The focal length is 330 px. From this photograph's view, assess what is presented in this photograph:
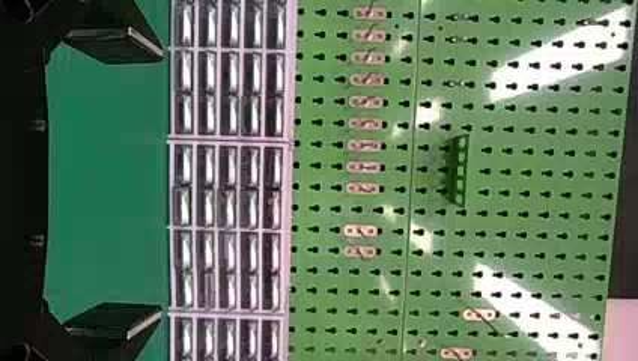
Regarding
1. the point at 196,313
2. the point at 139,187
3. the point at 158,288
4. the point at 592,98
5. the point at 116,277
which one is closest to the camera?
the point at 116,277

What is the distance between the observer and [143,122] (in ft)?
1.693

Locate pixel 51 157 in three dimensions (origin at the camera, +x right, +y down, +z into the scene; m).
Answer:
(-0.284, -0.028, 0.340)

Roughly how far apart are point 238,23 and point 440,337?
0.824 meters

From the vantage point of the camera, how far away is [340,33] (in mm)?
741

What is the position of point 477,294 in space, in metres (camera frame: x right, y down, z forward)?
(0.382, 0.269, 0.785)

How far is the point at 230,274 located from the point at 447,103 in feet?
1.975

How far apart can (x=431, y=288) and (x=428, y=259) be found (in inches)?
2.79

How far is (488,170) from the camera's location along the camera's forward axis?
2.510 feet

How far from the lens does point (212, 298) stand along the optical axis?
626 millimetres

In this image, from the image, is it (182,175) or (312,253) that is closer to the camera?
(182,175)

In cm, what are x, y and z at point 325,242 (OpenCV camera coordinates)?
(1.2, 14.0, 76.9)

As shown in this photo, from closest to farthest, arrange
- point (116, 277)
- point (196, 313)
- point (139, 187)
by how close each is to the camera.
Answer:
point (116, 277) < point (139, 187) < point (196, 313)

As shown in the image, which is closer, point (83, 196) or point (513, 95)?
point (83, 196)

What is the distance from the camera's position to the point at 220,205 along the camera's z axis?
609mm

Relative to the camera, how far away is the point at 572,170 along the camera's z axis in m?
0.756

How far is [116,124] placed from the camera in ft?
1.466

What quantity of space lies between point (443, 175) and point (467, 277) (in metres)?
0.254

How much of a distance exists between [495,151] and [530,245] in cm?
24.4

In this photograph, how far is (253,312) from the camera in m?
0.625

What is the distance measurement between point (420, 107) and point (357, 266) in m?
0.401

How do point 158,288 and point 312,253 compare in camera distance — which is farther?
point 312,253

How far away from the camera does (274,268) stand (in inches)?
24.15
